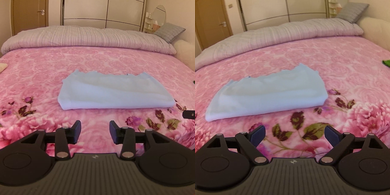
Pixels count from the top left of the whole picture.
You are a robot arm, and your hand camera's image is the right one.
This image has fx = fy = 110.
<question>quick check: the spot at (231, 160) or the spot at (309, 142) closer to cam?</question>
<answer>The spot at (231, 160).</answer>
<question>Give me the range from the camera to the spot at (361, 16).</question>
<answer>Around 85.7 centimetres.</answer>
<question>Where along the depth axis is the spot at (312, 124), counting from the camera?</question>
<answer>Around 28.7 centimetres.</answer>
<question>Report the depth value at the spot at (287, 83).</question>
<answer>Around 42.9 centimetres.</answer>
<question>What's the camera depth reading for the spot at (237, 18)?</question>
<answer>Around 163.2 centimetres.</answer>
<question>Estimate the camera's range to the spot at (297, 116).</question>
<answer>Around 31.4 centimetres.</answer>
